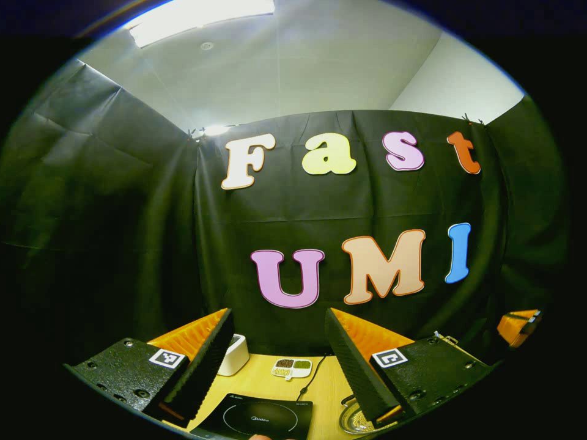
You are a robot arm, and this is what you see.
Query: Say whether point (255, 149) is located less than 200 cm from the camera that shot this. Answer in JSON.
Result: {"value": true}
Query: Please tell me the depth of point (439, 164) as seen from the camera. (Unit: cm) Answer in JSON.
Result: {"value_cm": 68.1}
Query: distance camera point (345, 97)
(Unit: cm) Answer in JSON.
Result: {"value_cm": 172.0}
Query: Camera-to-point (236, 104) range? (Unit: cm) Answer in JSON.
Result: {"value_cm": 180.2}
